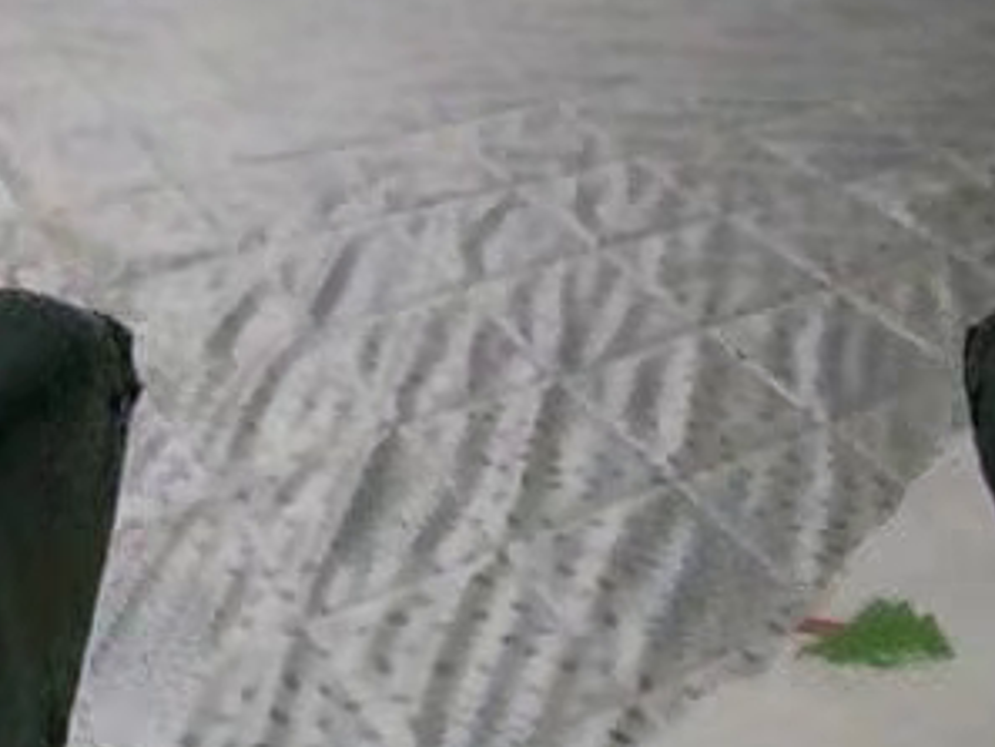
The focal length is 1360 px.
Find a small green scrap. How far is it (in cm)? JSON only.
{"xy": [889, 638], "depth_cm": 40.3}
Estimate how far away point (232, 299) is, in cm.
74.0
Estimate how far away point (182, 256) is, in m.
0.78
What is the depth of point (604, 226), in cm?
80.7
